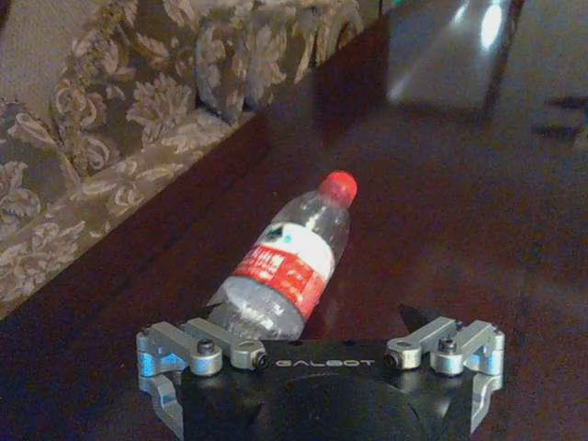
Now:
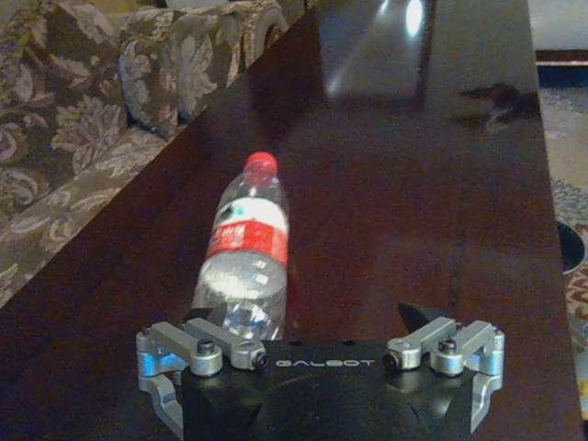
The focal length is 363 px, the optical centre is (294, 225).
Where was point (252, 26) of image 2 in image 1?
[327, 21]
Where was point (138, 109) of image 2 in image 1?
[207, 92]
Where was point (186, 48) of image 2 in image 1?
[261, 37]
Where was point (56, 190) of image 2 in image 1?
[125, 159]
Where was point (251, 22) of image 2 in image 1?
[327, 17]
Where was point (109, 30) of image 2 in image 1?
[191, 15]
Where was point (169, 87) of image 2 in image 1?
[240, 74]
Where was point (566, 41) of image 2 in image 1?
out of view
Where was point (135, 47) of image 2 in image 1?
[213, 32]
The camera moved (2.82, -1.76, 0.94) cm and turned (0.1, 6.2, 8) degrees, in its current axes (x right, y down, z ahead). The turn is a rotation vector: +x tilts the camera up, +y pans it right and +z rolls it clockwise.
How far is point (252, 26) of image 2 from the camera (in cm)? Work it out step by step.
Same point in image 1: (327, 21)
Lens distortion: small
Without the rotation = (327, 21) rotated by (-0.1, -6.2, -8) degrees = (259, 22)
Shift in x = 259 - 252 = 7 px, too small to triangulate
Estimated depth ≈ 119.0 cm
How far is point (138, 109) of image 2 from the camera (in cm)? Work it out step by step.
Same point in image 1: (207, 92)
Lens distortion: small
Without the rotation = (207, 92) rotated by (-0.1, -6.2, -8) degrees = (146, 105)
Shift in x = 146 - 138 = 8 px, too small to triangulate
Estimated depth ≈ 132.4 cm
